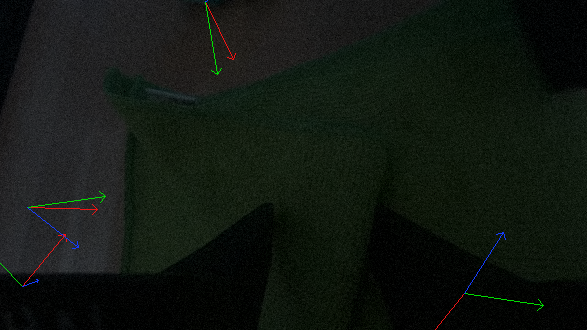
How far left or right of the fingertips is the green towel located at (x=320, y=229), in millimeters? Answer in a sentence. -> The TCP must translate sideways to align with the green towel located at (x=320, y=229), by 2 millimetres to the left.
